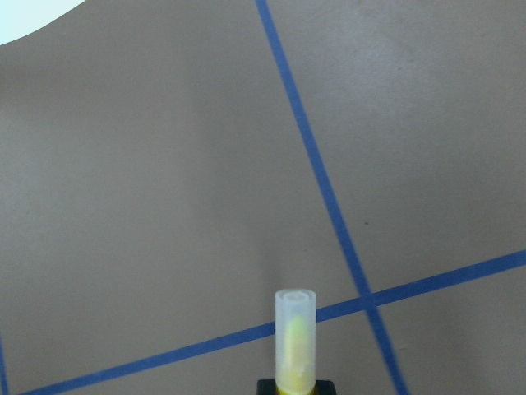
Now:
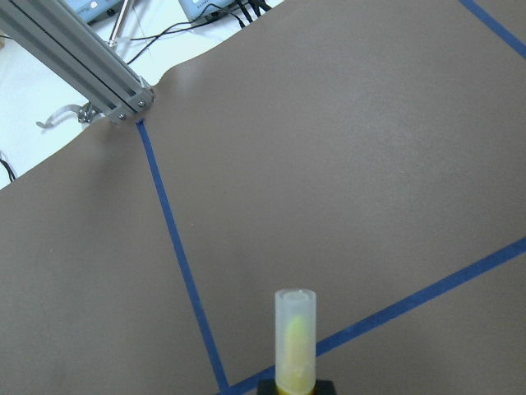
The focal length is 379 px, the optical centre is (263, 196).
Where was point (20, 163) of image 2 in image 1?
out of view
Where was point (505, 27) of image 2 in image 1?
[297, 85]
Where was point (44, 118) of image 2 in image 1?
out of view
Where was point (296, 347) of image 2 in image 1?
moved
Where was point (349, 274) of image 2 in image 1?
[100, 325]
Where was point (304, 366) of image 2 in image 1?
moved
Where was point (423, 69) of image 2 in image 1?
[211, 117]
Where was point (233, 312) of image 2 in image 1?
[12, 333]
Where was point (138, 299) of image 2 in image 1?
out of view
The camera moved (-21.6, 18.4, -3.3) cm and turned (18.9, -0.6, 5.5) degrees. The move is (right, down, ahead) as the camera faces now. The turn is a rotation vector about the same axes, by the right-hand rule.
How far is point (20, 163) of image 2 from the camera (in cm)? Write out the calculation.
Same point in image 1: out of view, so can't triangulate
Depth ≈ 77.9 cm
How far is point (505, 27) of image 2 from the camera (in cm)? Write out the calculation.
Same point in image 1: (297, 85)
Lens distortion: small
Without the rotation = (297, 85) rotated by (-18.9, 0.6, -5.5) degrees = (295, 210)
Shift in x = 295 - 505 = -210 px
Pixels from centre = 295 - 263 = 32 px
Depth = (focal length * move right - pixels from centre * move ahead) / shift = (379 * (-21.6) - 32 * (-3.3)) / (-210) = (-8186.4 - (-105.6)) / (-210) = -8080.8 / (-210) = 38.5 cm
